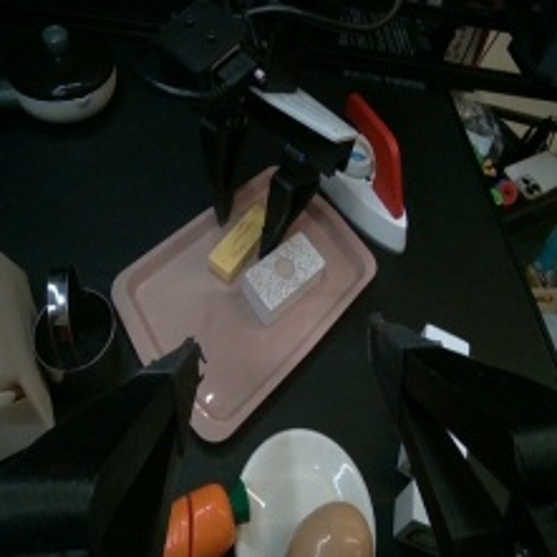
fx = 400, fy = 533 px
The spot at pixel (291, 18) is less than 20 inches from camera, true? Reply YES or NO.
YES
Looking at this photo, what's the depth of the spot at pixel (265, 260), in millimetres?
399 millimetres
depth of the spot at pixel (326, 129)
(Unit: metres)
0.309 metres
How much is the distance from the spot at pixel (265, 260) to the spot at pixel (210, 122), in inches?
4.4 inches
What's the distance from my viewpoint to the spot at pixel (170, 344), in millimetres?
373 millimetres
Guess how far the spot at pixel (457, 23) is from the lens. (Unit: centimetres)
68.7 centimetres
